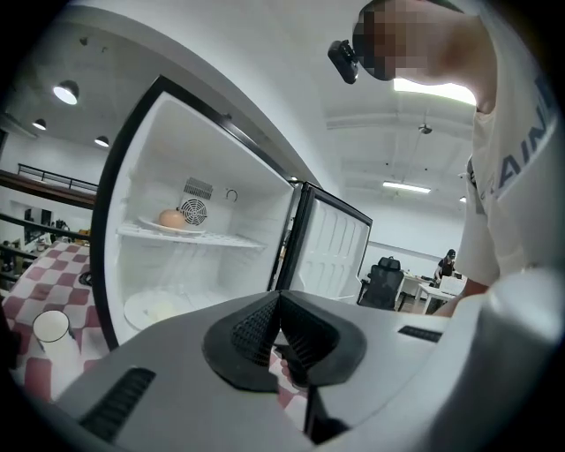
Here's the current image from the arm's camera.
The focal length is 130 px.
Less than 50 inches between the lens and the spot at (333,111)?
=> no
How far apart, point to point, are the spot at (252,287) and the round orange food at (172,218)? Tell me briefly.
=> About 12.3 inches, straight-line.
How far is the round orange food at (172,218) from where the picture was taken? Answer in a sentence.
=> I'd estimate 9.4 inches.
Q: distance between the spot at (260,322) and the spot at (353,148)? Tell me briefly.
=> Just about 145.1 inches.
